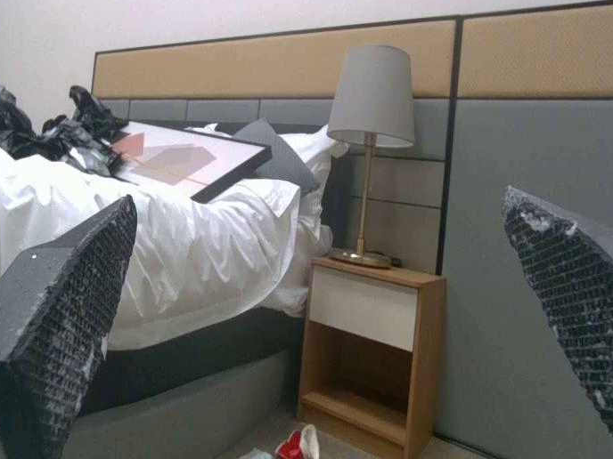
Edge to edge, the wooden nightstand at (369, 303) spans 0.5 m.
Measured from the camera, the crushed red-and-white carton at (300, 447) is 1.3 m away.
